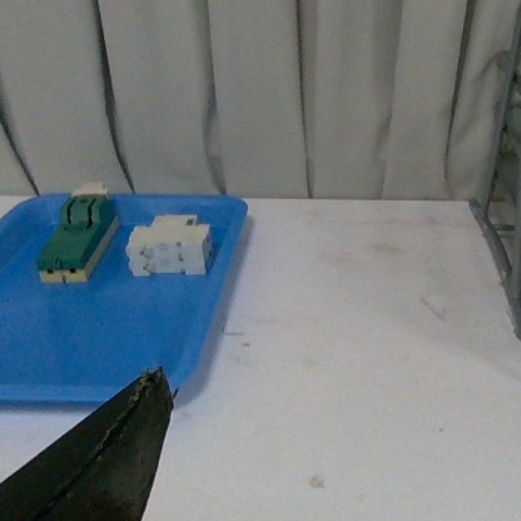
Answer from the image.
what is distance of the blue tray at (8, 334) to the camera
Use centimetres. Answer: 51.6
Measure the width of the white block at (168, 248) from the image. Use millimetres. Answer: 80
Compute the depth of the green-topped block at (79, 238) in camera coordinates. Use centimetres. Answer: 58.9
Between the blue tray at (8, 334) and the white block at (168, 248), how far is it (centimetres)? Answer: 15.6
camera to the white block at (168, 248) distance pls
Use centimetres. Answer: 56.9
